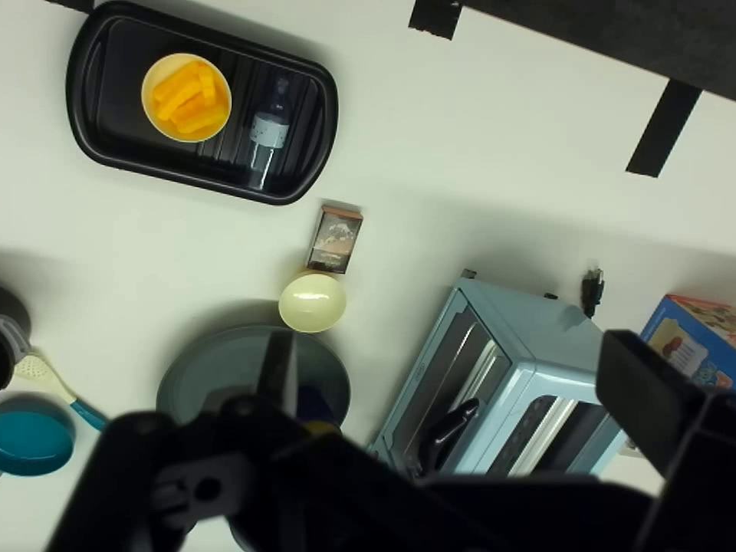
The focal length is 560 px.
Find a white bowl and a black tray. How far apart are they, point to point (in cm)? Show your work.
White bowl: pixel (165, 67), depth ≈ 53.1 cm
Black tray: pixel (106, 93), depth ≈ 54.6 cm
Offset in the image plane ≈ 6.4 cm
Depth offset = 54.6 − 53.1 = 1.5 cm
Total distance = √(offset in the image plane² + depth offset²) = √(6.4² + 1.5²) = 6.6 cm
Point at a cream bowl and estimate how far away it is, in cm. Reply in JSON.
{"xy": [312, 303], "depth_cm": 68.3}
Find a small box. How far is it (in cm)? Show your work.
Position in the image: (336, 240)
Edges: (325, 273), (344, 204)
Apparent size = √((344 − 325)² + (273 − 204)²) = 72 px
Real size ≈ 8.7 cm
Depth = focal length × real size ÷ apparent size = 560 × 8.7 ÷ 72 = 67.7 cm
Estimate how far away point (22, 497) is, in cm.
79.5
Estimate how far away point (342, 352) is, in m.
0.757
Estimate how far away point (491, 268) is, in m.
0.733
